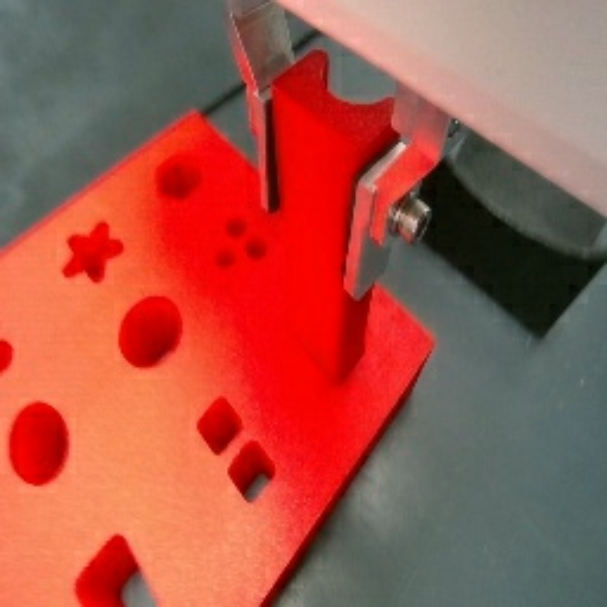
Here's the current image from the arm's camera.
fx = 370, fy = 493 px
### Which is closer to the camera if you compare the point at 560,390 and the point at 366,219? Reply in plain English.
The point at 366,219 is closer to the camera.

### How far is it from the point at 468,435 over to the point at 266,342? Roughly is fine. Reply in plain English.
Straight line: 14 centimetres.

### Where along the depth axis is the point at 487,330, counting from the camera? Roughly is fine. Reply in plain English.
Roughly 27 centimetres from the viewpoint.

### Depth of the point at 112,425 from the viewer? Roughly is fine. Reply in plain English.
Approximately 19 centimetres.

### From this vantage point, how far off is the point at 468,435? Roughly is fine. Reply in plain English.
Roughly 23 centimetres from the viewpoint.

